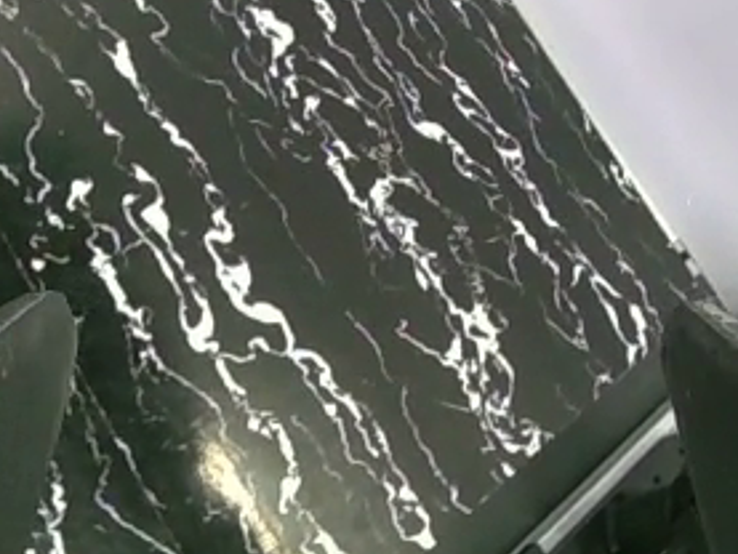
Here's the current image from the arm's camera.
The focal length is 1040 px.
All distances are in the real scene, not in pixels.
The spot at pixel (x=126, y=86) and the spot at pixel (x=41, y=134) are 7.0 cm apart.
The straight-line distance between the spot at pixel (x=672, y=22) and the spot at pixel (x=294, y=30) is 34.5 cm.
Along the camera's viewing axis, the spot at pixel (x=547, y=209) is 82.0 cm out.
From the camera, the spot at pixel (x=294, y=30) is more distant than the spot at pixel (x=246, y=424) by 13.8 cm.
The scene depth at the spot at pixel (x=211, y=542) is 57.2 cm.
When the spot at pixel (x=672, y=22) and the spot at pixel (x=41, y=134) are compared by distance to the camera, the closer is the spot at pixel (x=41, y=134).
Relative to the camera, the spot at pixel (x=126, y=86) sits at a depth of 65.0 cm.
